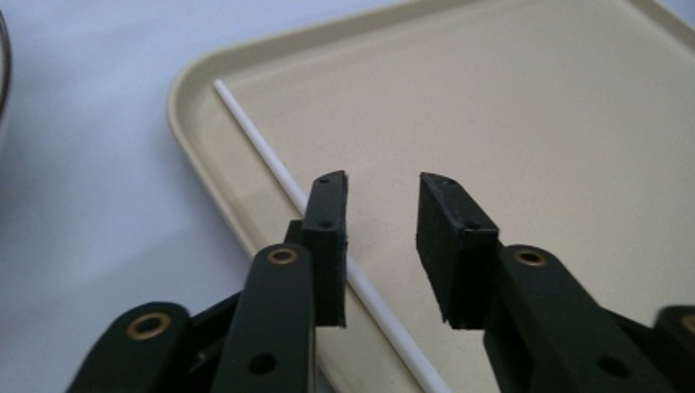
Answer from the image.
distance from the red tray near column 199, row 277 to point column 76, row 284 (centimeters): not in the image
farther object (point column 522, row 220 | the white chopstick near column 279, row 167): point column 522, row 220
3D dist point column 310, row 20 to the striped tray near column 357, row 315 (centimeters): striped tray not found
tray (x, y): column 531, row 105
